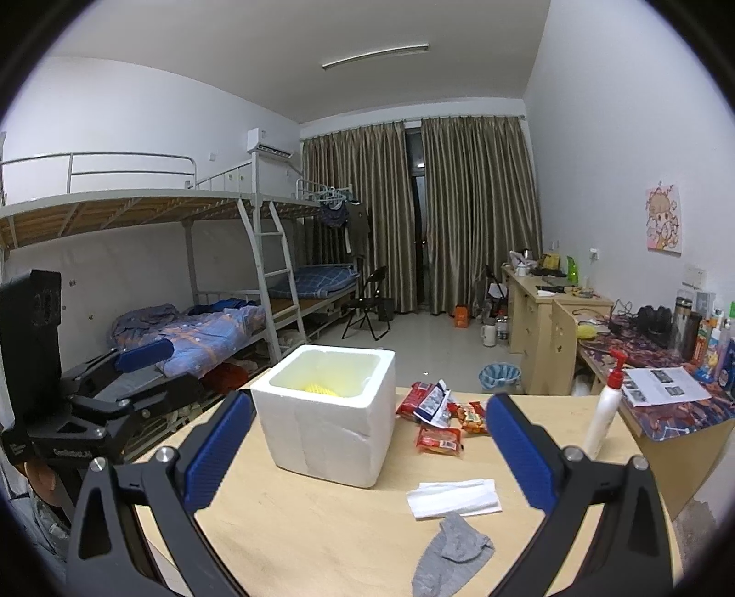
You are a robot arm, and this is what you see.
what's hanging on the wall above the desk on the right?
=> a cartoon girl picture
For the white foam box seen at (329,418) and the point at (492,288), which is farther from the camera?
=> The point at (492,288)
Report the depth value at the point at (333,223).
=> Roughly 2967 millimeters
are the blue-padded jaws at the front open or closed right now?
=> open
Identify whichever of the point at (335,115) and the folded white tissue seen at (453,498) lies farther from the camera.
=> The point at (335,115)
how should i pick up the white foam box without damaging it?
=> grip the sides gently, keep it upright
